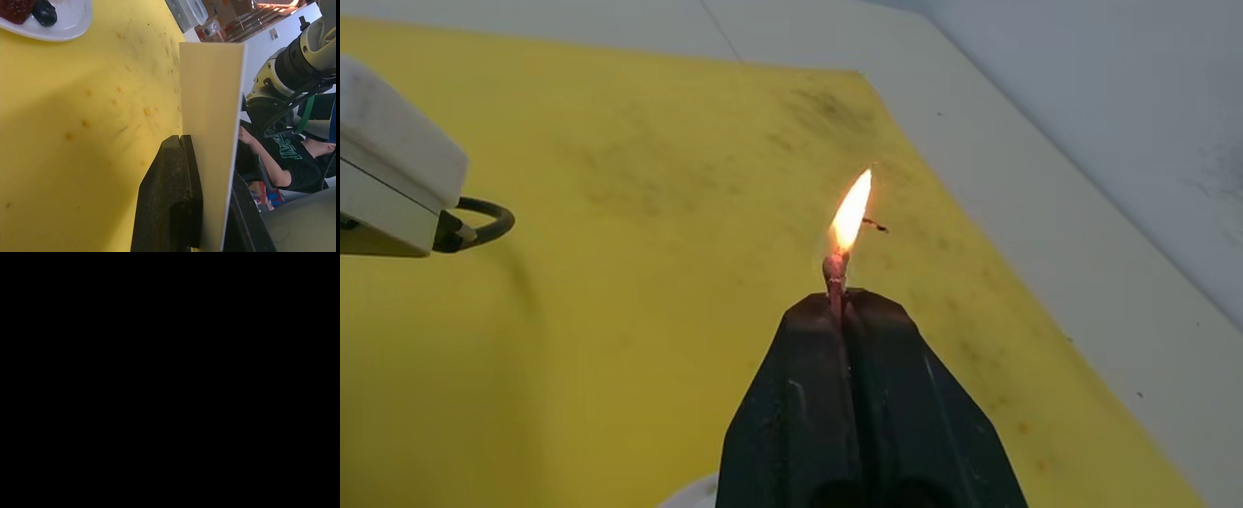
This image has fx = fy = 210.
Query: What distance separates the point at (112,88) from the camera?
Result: The camera is 6.4 in from the point at (112,88).
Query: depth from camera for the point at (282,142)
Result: 37.4 in, roughly.
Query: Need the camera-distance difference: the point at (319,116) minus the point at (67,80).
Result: 5.6 in behind.
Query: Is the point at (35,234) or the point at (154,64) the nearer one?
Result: the point at (35,234)
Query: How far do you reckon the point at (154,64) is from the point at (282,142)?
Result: The distance is about 35.6 in.
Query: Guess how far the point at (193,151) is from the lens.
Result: The depth is 2.8 in.
